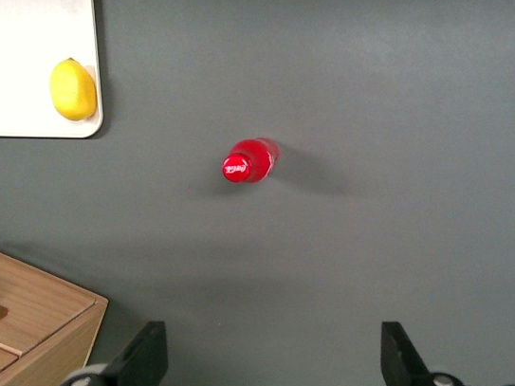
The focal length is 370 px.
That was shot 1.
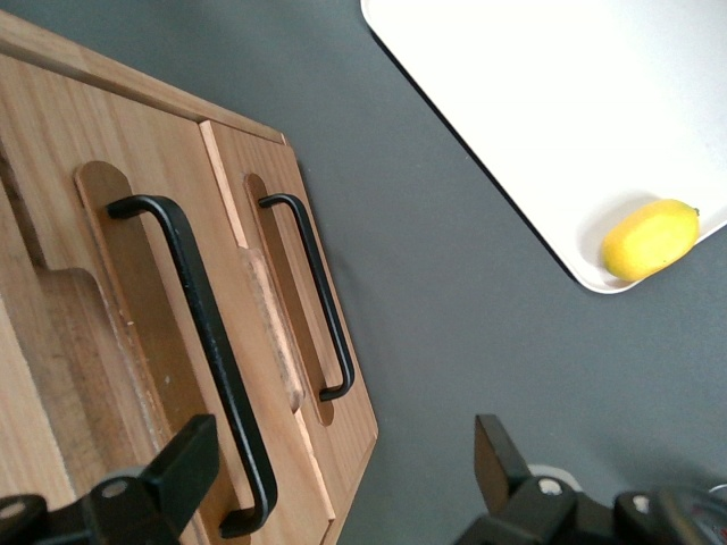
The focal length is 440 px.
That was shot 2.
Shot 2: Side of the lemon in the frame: right.
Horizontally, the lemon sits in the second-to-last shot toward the left.
